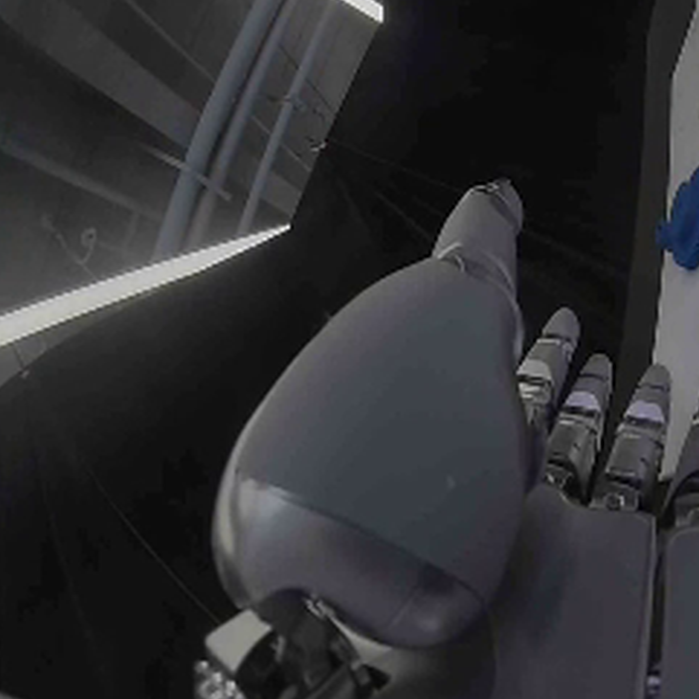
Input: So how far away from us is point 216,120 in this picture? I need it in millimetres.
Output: approx. 1961 millimetres
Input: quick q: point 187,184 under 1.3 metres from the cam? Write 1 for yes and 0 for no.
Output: 0
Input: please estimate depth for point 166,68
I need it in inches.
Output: approx. 75.9 inches
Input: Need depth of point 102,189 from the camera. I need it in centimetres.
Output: approx. 194.7 centimetres
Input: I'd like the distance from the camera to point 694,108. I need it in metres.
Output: approx. 0.163 metres
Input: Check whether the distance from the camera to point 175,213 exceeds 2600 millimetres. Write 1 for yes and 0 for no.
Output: 0
